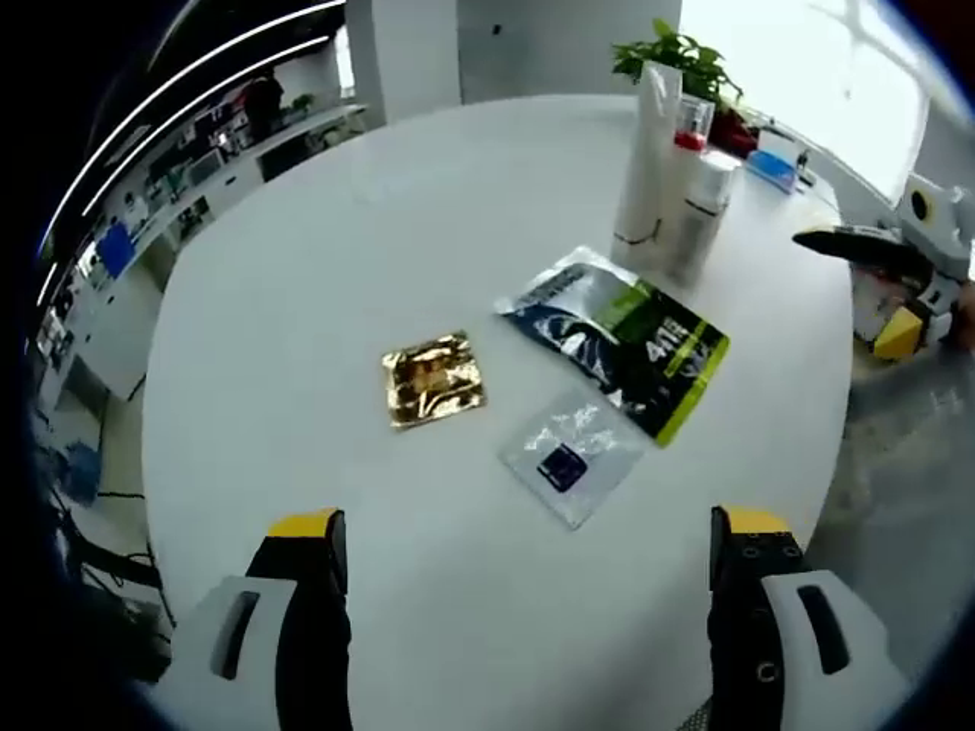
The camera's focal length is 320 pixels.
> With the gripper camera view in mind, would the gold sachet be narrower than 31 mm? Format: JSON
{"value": false}
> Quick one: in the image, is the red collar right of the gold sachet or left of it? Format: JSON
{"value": "right"}
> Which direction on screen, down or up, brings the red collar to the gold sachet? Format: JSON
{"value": "down"}
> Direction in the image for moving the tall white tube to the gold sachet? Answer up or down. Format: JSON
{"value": "down"}
